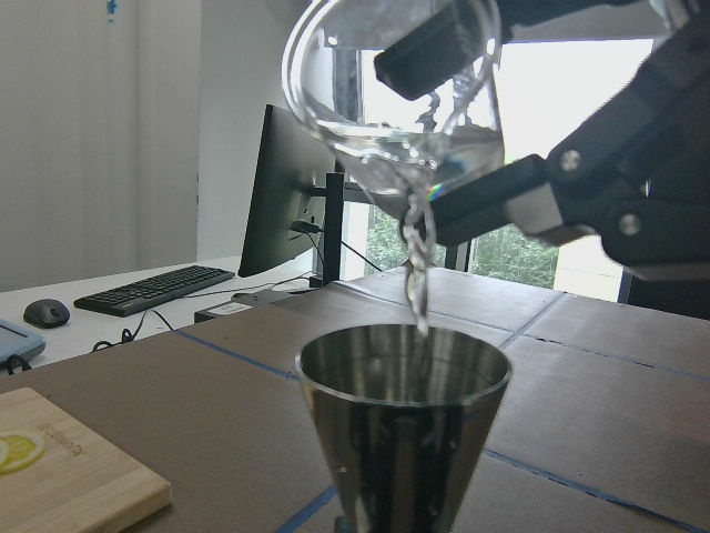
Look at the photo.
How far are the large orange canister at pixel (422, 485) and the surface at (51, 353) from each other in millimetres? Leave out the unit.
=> no large orange canister in view
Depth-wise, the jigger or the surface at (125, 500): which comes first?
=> jigger
